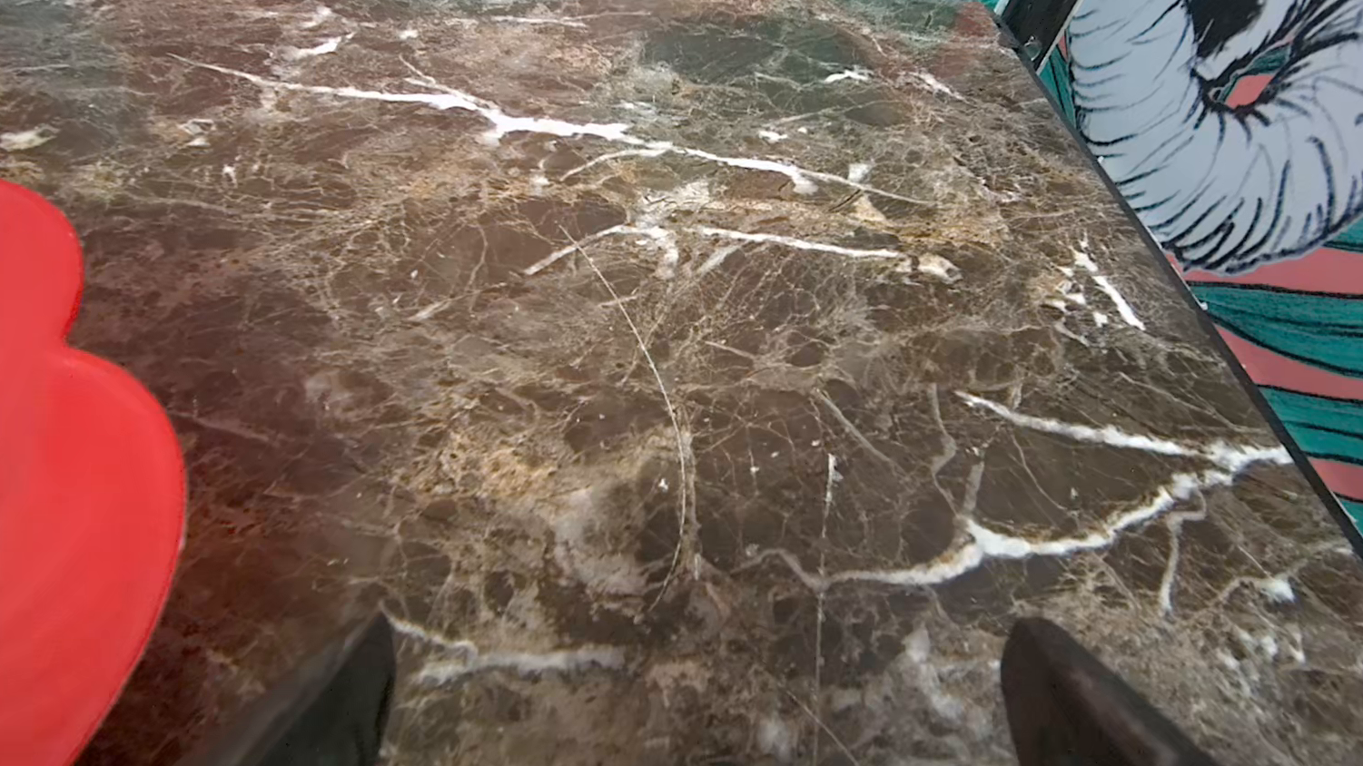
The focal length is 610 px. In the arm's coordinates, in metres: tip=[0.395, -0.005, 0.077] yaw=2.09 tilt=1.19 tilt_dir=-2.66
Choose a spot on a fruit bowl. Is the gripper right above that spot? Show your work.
Fruit bowl: at (7, 477)
Spot straight below the gripper: (656, 723)
Error right in the picture ≈ -0.145 m
Error up in the picture ≈ 0.037 m
Picture right, in the arm's axes = (cos(yaw), sin(yaw)) = (cos(2.09), sin(2.09)) = (-0.496, 0.868)
Picture up, in the arm's axes = (-sin(yaw), cos(yaw)) = (-0.868, -0.496)
Move = error right × picture right + error up × picture up = -0.145 × (-0.496, 0.868) + 0.037 × (-0.868, -0.496) = (0.040, -0.144) m
New position = tip + move = (0.395, -0.005) + (0.040, -0.144) = (0.435, -0.149) m
Distance to move = √(0.040² + (-0.144)²) = 0.149 m
Lined up (within 0.02 m)? 0.149 ≥ 0.02, so no
